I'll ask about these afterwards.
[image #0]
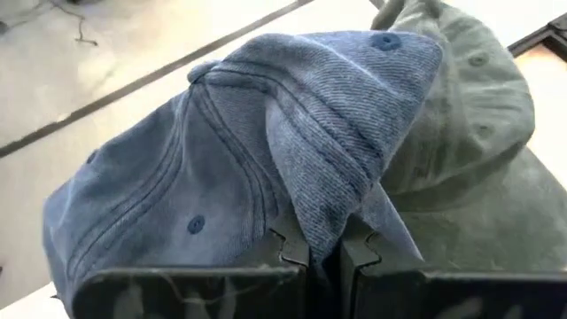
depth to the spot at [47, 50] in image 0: 197 cm
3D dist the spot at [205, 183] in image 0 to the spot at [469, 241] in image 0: 17 cm
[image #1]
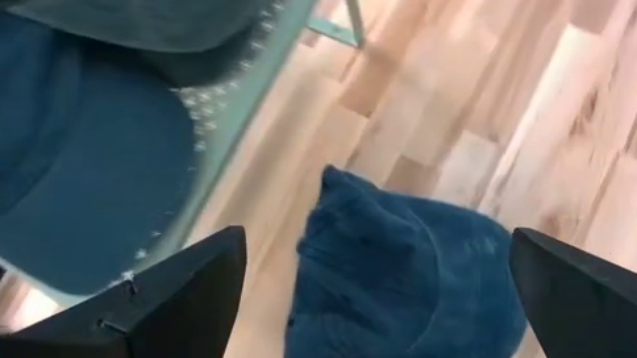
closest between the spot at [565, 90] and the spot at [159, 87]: the spot at [159, 87]
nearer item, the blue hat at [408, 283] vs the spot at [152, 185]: the spot at [152, 185]
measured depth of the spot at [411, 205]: 39 cm
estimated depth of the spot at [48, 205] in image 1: 25 cm
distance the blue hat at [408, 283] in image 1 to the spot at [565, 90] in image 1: 24 cm
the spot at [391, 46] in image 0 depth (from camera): 9 cm
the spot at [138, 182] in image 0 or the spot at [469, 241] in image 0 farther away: the spot at [469, 241] in image 0
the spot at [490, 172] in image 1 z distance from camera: 40 cm
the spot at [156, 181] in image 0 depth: 13 cm
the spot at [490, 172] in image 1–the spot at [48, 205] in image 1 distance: 35 cm
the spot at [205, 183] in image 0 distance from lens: 12 cm
